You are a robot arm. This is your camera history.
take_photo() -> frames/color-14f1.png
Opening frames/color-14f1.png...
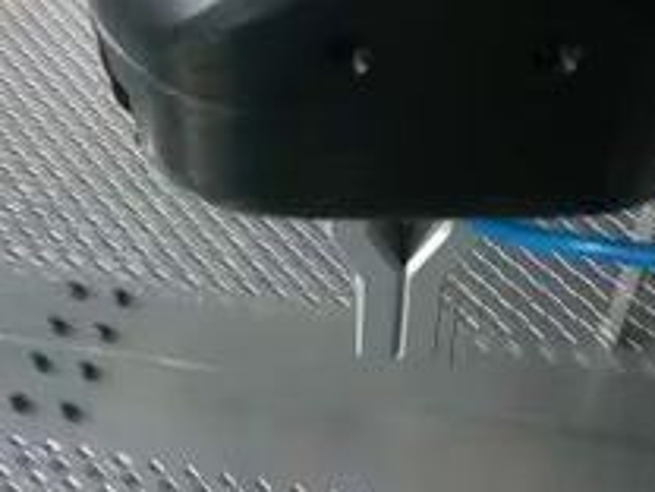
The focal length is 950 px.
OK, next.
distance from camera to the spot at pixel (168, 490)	50.5cm.
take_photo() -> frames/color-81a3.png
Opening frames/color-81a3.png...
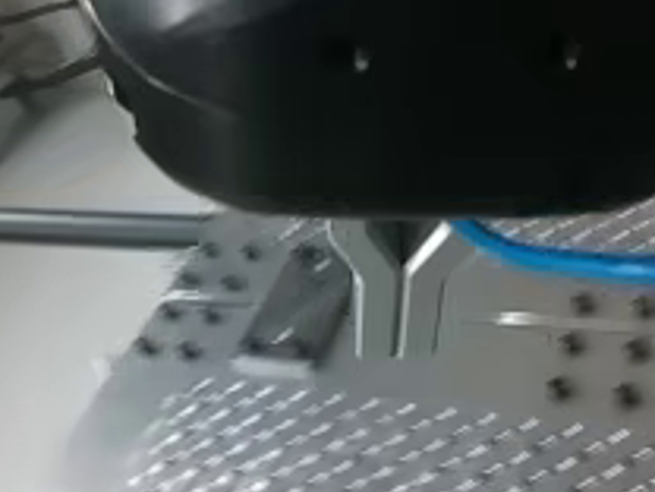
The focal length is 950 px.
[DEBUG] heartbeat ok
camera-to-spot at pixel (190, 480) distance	46.5cm.
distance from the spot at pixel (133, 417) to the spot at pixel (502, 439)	20.0cm.
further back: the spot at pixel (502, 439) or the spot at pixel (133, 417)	The spot at pixel (133, 417).
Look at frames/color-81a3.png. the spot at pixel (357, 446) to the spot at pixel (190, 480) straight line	8.5cm.
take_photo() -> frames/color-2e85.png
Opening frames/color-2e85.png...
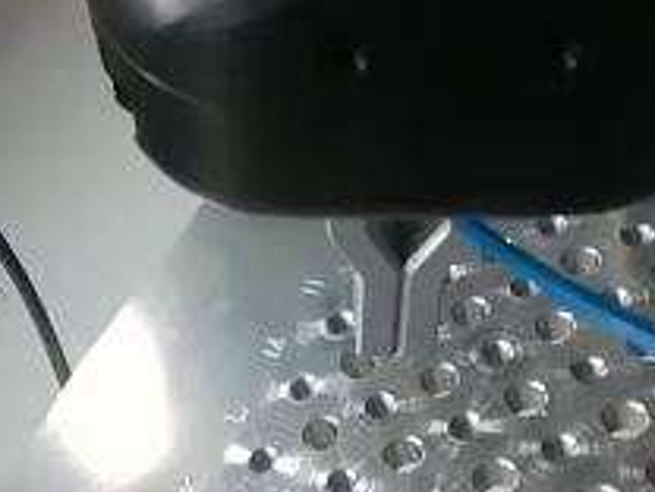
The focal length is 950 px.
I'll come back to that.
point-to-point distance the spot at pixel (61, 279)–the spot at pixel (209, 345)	121.2cm.
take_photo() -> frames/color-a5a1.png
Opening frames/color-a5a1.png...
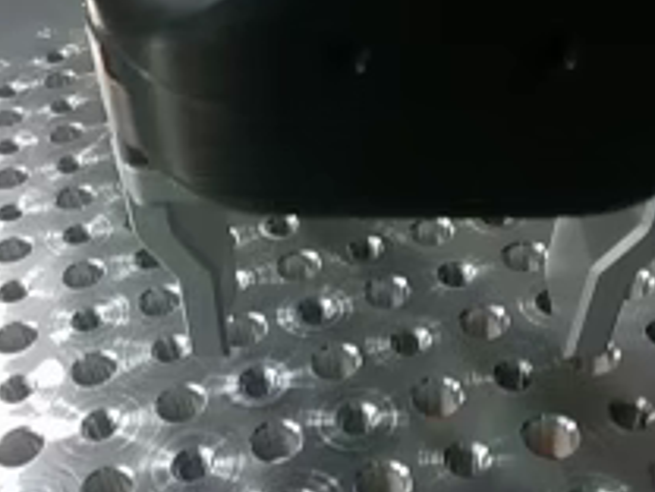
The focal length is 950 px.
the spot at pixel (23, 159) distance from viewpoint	23.4cm.
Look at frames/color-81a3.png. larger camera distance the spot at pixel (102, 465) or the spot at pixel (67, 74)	The spot at pixel (67, 74).
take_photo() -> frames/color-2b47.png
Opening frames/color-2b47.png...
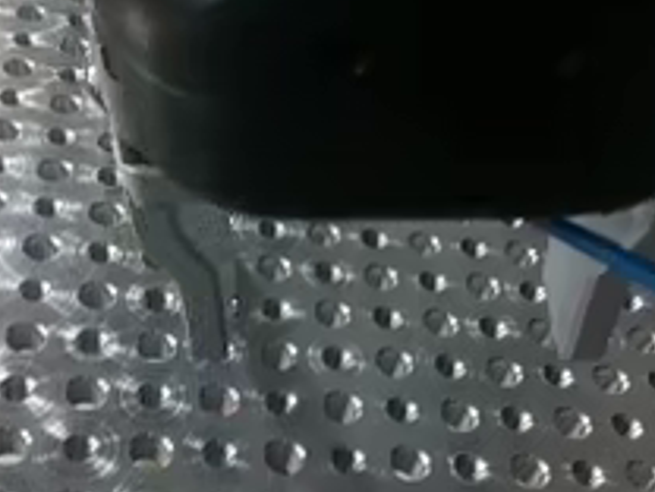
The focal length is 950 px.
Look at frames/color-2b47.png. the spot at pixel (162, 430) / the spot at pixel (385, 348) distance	5.9cm.
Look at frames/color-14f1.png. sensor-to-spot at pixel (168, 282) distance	61.7cm.
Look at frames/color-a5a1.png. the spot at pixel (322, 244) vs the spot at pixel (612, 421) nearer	The spot at pixel (612, 421).
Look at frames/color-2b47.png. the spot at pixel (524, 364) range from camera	23.7cm.
